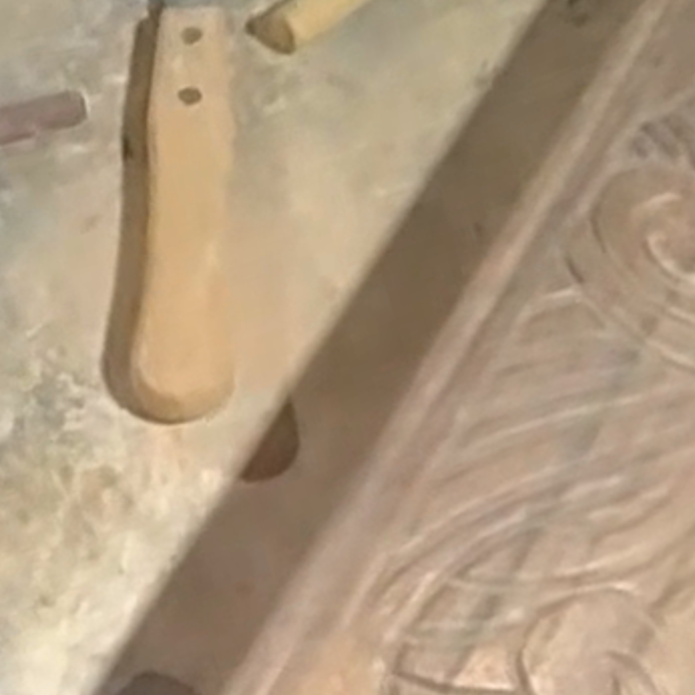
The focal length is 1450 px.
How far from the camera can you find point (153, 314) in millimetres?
417

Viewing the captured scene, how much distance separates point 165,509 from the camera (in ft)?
1.335

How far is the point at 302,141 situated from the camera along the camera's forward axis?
0.469 metres

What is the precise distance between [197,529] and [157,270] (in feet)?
0.251

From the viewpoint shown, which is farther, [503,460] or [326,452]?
[326,452]

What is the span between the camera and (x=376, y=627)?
351 mm

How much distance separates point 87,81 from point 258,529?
167mm

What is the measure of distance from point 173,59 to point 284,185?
0.055 m

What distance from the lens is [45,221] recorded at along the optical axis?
44.8 centimetres

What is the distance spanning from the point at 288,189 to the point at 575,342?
111 mm

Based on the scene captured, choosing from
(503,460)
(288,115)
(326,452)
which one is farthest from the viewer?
(288,115)

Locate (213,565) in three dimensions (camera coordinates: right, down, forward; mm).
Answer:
(-36, 59, 400)

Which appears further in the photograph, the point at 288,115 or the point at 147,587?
the point at 288,115

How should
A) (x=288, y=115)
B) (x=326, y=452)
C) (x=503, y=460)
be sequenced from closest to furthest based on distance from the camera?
(x=503, y=460) → (x=326, y=452) → (x=288, y=115)

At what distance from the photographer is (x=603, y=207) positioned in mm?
413

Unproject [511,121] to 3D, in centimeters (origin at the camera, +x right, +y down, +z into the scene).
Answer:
(5.4, -7.4, 47.9)

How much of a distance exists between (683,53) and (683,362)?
0.334ft

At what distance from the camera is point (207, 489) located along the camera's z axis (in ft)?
1.350

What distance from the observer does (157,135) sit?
0.451m

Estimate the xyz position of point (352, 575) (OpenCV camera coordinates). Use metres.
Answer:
(0.001, 0.054, 0.355)

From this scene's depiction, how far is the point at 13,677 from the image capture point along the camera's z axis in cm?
38.1

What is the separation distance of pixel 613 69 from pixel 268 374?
13.7cm

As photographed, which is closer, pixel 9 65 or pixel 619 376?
pixel 619 376
